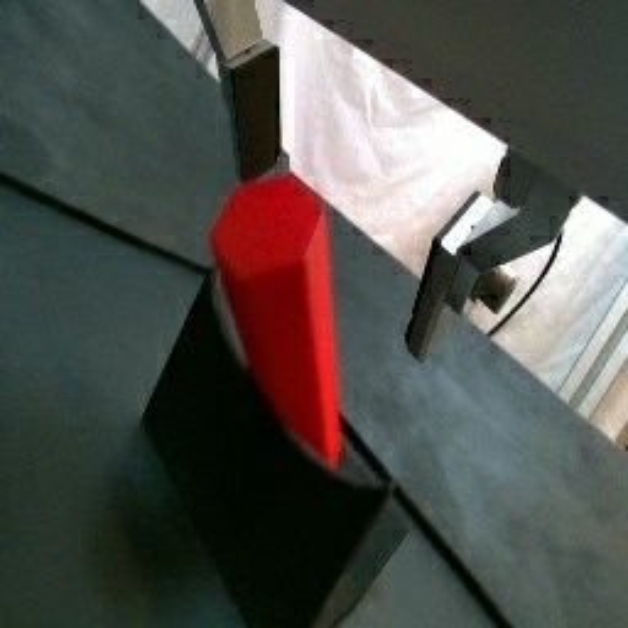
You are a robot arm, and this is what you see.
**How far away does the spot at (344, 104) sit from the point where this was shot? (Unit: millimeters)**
742

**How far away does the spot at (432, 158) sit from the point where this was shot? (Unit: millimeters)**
642

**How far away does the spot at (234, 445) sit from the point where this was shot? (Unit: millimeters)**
173

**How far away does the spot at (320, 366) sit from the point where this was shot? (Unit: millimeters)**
160

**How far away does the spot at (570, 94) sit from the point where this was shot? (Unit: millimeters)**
64

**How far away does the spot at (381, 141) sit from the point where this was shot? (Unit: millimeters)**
694

